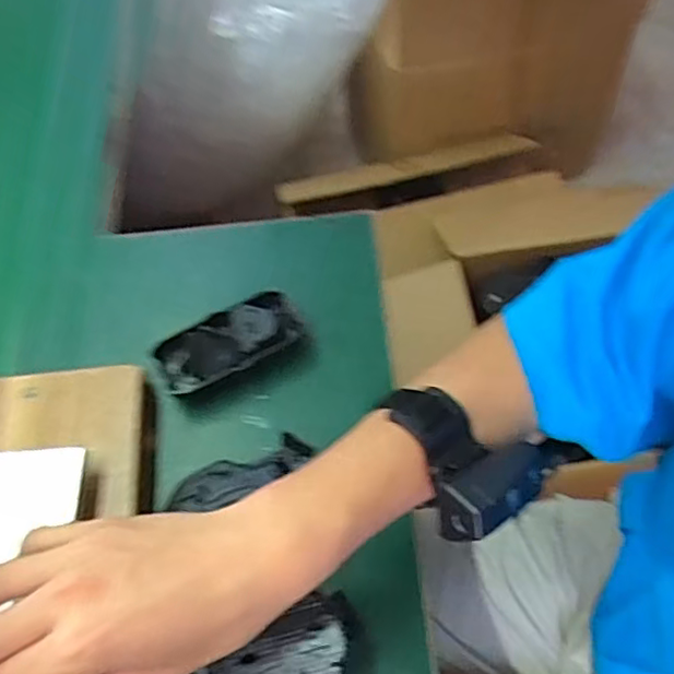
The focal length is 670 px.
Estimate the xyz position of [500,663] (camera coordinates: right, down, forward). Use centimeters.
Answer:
(14.6, 29.2, 56.6)

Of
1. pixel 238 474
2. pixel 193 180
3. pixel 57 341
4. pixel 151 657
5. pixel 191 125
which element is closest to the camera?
pixel 151 657

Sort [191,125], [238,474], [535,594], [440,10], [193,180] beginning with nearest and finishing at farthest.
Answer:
[238,474], [535,594], [440,10], [191,125], [193,180]

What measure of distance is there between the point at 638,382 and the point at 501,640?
11.94 inches

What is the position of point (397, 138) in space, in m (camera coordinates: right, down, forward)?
(0.136, -0.433, 1.515)

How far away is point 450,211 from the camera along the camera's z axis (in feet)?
4.03

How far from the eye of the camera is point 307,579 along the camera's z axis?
0.32 m

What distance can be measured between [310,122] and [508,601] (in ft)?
3.75

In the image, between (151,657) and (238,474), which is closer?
(151,657)

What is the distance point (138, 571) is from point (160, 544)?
17mm

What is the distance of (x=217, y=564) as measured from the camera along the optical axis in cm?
31.0

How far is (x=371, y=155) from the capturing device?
5.152 ft

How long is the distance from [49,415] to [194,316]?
15.2 cm

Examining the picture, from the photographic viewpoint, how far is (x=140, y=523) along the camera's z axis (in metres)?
0.33

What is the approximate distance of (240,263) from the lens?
0.58 metres

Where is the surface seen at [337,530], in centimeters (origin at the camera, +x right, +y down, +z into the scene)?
(0.0, 9.6, 32.7)

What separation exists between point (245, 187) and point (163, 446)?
1.12 metres

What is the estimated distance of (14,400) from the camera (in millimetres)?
490

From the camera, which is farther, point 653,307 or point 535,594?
point 535,594

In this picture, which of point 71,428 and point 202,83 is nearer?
point 71,428

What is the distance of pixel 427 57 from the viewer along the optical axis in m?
1.28

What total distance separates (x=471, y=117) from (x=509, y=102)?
100 millimetres

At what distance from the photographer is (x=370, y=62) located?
1.28 metres
